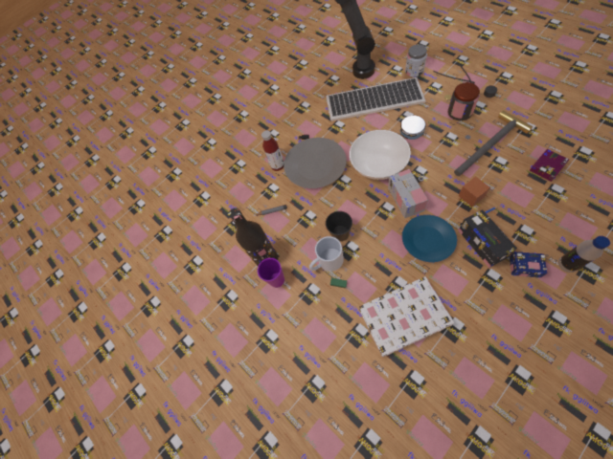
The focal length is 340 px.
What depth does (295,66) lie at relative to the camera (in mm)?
1469

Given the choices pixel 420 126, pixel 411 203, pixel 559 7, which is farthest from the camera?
pixel 559 7

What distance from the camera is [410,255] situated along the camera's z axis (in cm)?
101.0

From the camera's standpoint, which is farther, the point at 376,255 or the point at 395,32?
the point at 395,32

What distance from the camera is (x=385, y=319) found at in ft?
2.97

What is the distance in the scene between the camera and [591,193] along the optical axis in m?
1.01

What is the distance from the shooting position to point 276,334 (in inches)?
38.11

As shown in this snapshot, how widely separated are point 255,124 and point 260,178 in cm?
26.7

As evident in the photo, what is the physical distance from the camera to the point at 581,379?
808mm

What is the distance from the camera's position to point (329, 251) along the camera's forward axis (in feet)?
3.46

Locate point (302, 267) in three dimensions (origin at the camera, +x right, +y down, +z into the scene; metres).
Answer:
(-0.013, 0.118, 1.047)

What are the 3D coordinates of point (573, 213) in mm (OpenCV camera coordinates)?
(785, -47, 990)

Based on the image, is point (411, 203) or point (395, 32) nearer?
point (411, 203)

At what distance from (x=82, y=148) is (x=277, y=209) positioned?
0.96 metres

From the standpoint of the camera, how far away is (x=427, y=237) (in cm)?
102.3

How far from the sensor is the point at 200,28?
1.71 meters

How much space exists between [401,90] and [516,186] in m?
0.55

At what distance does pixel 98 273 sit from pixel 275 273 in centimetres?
62.5

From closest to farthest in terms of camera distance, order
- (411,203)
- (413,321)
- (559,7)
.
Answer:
(413,321)
(411,203)
(559,7)

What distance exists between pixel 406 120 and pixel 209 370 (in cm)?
104.0

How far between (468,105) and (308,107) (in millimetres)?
582

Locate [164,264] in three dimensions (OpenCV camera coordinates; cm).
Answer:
(-47.7, 11.7, 112.8)
